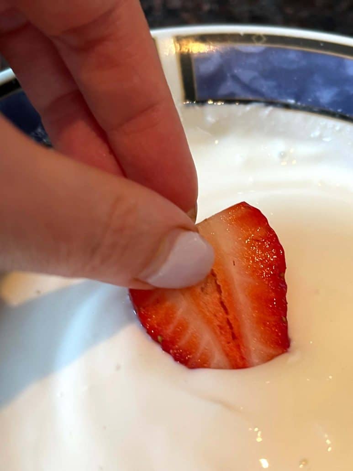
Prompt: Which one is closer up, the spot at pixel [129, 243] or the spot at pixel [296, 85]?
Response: the spot at pixel [129, 243]

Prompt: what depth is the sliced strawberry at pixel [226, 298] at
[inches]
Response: 6.1 inches

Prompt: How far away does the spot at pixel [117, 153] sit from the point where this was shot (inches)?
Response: 6.4 inches

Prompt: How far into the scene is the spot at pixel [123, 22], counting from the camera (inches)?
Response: 5.9 inches

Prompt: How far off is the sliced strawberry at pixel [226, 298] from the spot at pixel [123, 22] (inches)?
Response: 2.1 inches

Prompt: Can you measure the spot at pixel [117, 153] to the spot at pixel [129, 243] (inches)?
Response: 1.5 inches

